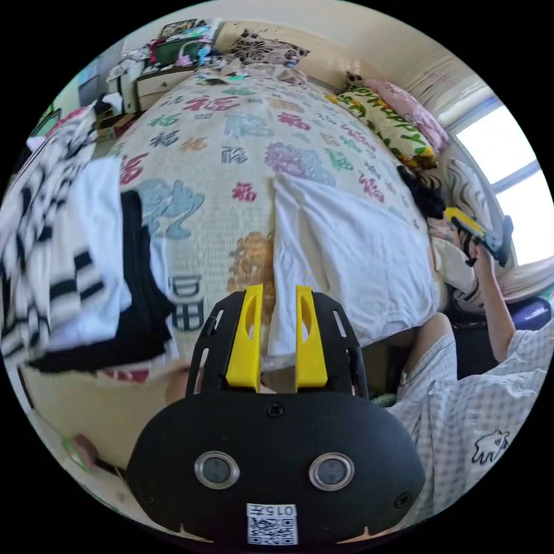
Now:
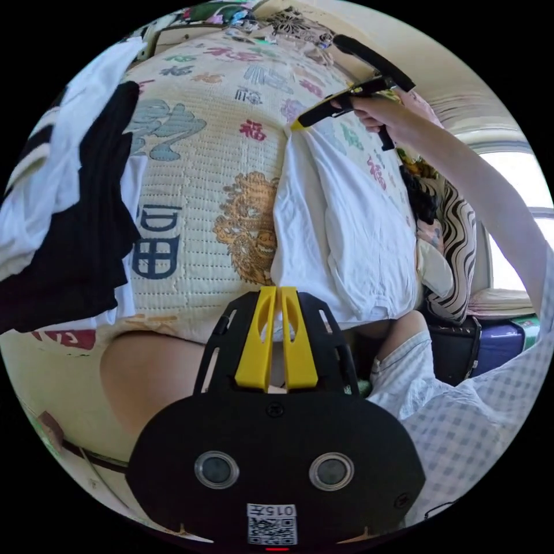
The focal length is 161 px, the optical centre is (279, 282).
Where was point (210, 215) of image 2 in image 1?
[223, 278]
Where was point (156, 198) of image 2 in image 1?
[180, 272]
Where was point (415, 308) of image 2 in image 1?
[440, 310]
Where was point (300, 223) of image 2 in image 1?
[298, 268]
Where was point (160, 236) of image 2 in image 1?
[189, 300]
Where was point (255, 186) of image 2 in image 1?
[254, 245]
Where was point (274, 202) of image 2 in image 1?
[273, 257]
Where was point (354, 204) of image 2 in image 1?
[349, 232]
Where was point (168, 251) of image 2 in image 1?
[196, 311]
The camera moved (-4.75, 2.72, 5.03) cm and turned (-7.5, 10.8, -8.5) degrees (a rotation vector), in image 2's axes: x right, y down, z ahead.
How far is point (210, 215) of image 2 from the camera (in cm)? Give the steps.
Match in image 1: (223, 278)
Lens distortion: too large to triangulate
Estimated depth ~ 17.3 cm
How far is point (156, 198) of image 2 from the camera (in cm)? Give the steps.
Match in image 1: (180, 272)
Lens distortion: too large to triangulate
Estimated depth ~ 13.9 cm
